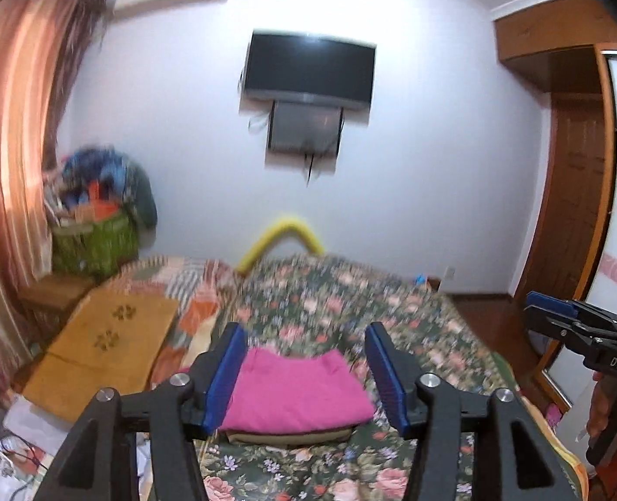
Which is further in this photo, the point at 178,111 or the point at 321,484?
the point at 178,111

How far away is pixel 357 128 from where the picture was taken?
147.9cm

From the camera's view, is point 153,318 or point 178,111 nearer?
point 153,318

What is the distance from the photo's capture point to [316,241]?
5.510 feet

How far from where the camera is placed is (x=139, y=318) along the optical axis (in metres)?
0.650

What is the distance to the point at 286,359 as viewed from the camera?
471 mm

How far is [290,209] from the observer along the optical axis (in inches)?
63.48

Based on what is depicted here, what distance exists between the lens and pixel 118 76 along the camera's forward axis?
1152 mm

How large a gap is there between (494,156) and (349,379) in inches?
80.49

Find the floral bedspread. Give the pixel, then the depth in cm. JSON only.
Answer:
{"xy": [347, 302], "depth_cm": 74.8}

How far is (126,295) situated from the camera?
732 mm

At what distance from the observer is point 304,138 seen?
4.597 ft

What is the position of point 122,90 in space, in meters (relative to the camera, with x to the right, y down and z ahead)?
(-1.212, -1.069, 1.197)

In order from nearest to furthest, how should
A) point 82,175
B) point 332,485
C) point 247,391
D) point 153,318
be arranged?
point 332,485, point 247,391, point 153,318, point 82,175

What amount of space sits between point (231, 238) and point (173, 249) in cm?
40.6

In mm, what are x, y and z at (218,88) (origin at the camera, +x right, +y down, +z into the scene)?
(-528, -969, 1310)

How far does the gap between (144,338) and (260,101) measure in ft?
4.478

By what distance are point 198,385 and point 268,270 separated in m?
0.858
